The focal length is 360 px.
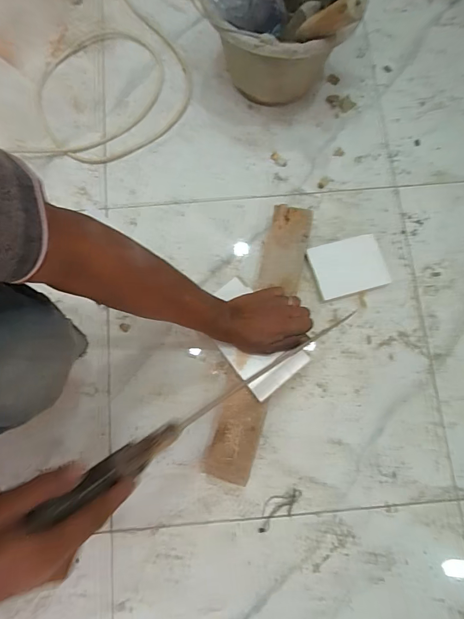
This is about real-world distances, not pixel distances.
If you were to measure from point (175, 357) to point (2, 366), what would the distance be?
300 mm

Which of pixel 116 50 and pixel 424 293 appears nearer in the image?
pixel 424 293

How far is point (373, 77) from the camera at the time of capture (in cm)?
66.5

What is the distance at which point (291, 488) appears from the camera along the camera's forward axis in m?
0.527

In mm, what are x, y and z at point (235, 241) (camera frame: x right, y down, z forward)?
(6, -113, 605)

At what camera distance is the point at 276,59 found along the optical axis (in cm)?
51.3

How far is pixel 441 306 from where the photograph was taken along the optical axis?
581 millimetres

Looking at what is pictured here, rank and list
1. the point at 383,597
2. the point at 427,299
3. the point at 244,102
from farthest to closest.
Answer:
the point at 244,102 > the point at 427,299 > the point at 383,597

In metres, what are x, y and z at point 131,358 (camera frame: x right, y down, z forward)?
(-0.158, 0.077, 0.569)

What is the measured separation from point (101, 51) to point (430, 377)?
2.645ft

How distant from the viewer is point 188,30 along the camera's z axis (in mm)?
686

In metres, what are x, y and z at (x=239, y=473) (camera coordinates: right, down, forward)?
(0.009, 0.221, 0.488)

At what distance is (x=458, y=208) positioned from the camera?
0.618m

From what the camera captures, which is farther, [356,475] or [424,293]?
[424,293]

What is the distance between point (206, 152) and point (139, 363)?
377mm

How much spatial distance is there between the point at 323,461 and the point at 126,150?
23.75 inches

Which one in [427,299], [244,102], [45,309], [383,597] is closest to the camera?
[45,309]

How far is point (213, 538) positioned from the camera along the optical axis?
514mm

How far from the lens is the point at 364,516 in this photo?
0.517m

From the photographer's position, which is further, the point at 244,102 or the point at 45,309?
the point at 244,102

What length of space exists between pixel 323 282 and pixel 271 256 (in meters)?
0.093

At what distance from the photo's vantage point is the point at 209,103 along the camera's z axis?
2.120 ft
